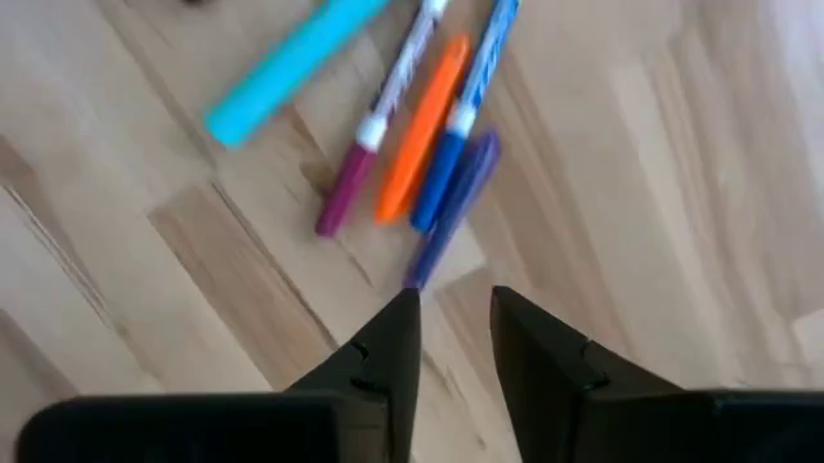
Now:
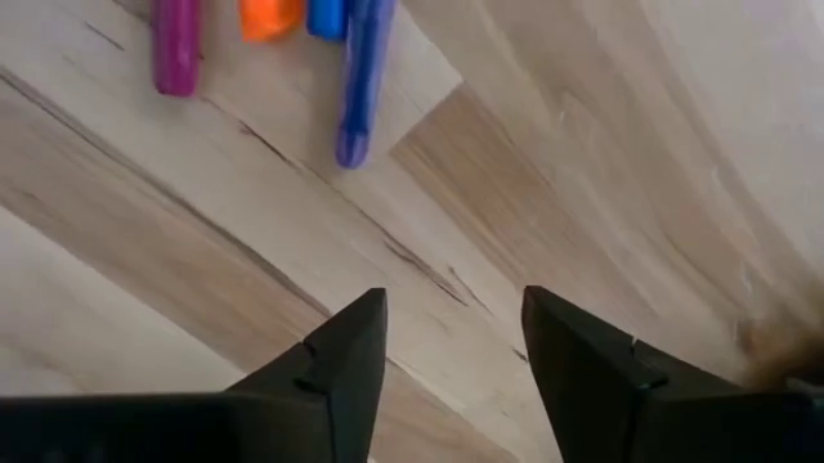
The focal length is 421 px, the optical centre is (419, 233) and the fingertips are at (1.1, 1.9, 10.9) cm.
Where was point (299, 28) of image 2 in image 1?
[403, 219]
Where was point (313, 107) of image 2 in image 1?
[395, 258]
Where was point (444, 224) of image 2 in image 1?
[453, 341]
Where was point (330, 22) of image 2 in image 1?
[425, 222]
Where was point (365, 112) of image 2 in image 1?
[427, 271]
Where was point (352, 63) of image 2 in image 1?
[429, 245]
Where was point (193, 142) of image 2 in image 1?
[318, 259]
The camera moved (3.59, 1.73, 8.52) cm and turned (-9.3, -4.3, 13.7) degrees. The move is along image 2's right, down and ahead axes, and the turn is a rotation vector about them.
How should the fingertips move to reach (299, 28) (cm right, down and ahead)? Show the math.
Same point in image 1: (403, 219)
Lens distortion: small
Corrected for the turn = (403, 219) rotated by (9.3, 4.3, -13.7) degrees = (423, 151)
Shift in x = 423 - 299 = 124 px
Pixels from centre = 423 - 419 = 4 px
Depth = (focal length * move right - pixels from centre * move ahead) / shift = (421 * 3.59 - 4 * 8.52) / 124 = (1511.39 - 34.08) / 124 = 1477.31 / 124 = 11.9 cm
Right of the camera = (x - centre x) * depth / focal length = (299 - 419) * 11.9 / 421 = -3.4 cm
Down from the camera = (y - centre y) * depth / focal length = (28 - 233) * 11.9 / 421 = -5.8 cm
Offset = (right, down, depth) - fingertips = (-3.4, -5.8, 11.9) - (1.1, 1.9, 10.9) = (-4.5, -7.7, 1.0) cm
Between the fingers? no
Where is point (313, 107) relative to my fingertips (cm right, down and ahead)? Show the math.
Same point in image 1: (395, 258)
Lens distortion: small
Corrected for the turn = (395, 258) rotated by (9.3, 4.3, -13.7) degrees = (425, 191)
Shift in x = 425 - 313 = 112 px
Pixels from centre = 425 - 419 = 6 px
Depth = (focal length * move right - pixels from centre * move ahead) / shift = (421 * 3.59 - 6 * 8.52) / 112 = (1511.39 - 51.12) / 112 = 1460.27 / 112 = 13.0 cm
Right of the camera = (x - centre x) * depth / focal length = (313 - 419) * 13.0 / 421 = -3.3 cm
Down from the camera = (y - centre y) * depth / focal length = (107 - 233) * 13.0 / 421 = -3.9 cm
Offset = (right, down, depth) - fingertips = (-3.3, -3.9, 13.0) - (1.1, 1.9, 10.9) = (-4.4, -5.8, 2.1) cm
Between the fingers? no
